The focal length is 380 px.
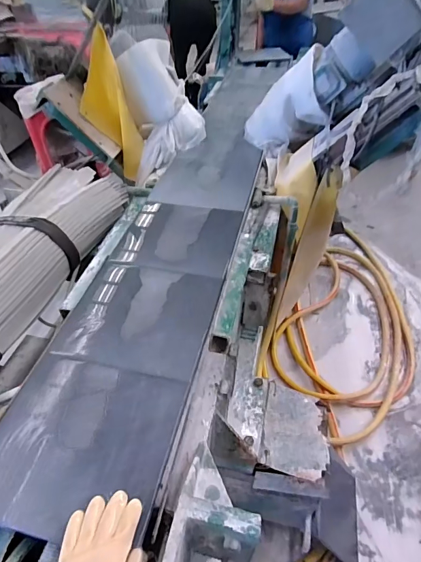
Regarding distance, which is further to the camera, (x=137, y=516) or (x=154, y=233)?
(x=154, y=233)

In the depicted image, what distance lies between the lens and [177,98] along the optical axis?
4.595ft

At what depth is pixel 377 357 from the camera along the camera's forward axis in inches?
65.64

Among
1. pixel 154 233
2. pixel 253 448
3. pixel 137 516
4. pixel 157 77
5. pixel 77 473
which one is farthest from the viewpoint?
pixel 157 77

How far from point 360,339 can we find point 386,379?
22.4 centimetres

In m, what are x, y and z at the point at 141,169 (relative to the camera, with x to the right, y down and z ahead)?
(-0.257, -0.392, 1.413)

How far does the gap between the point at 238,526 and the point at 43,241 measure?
2.824 feet

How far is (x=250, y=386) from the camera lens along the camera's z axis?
1067 millimetres

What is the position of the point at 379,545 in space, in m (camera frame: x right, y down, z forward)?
(0.517, 0.814, 1.114)

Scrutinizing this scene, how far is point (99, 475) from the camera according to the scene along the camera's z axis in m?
0.543

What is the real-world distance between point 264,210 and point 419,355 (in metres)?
1.043

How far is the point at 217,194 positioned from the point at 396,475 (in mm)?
1122

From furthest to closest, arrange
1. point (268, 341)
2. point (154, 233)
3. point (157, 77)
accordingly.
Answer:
1. point (268, 341)
2. point (157, 77)
3. point (154, 233)

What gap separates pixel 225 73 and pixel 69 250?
4.688 feet

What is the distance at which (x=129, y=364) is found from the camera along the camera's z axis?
707mm

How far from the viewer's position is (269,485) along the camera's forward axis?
3.053ft

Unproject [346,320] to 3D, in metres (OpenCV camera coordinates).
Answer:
(0.629, 0.196, 1.819)

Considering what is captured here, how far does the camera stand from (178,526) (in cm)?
53.2

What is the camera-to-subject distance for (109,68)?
4.203 ft

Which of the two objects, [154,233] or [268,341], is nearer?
[154,233]

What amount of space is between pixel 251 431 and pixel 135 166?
995 millimetres

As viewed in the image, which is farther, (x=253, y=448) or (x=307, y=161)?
(x=307, y=161)

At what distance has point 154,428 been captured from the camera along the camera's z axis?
1.996ft
